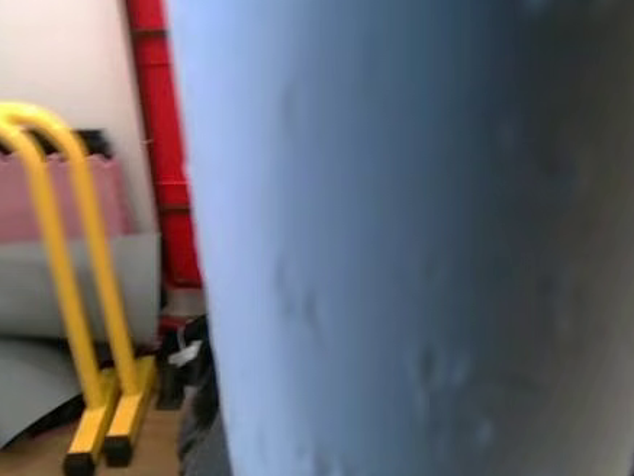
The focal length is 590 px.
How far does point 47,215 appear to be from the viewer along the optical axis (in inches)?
39.33

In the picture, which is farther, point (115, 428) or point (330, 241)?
point (115, 428)

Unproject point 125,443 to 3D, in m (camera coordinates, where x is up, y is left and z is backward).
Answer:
(-0.395, 0.369, -1.118)

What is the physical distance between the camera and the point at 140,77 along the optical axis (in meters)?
1.144

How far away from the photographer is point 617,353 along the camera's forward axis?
5.6 cm

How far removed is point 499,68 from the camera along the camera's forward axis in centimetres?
4.5

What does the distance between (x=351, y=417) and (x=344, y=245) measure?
18 millimetres

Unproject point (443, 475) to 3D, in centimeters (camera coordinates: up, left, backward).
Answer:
(-2.3, -1.2, -5.7)

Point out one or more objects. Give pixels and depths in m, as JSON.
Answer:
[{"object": "grip", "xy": [406, 259], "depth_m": 0.050}]

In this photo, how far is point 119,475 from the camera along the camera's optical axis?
1.087m

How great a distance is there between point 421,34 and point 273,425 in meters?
0.042

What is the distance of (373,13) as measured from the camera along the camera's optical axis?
0.045 meters

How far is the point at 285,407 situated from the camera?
0.061m

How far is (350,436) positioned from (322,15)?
0.127 feet

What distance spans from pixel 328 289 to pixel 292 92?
0.017m

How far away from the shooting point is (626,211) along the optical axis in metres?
0.049

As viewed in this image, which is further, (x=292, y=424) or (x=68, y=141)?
(x=68, y=141)
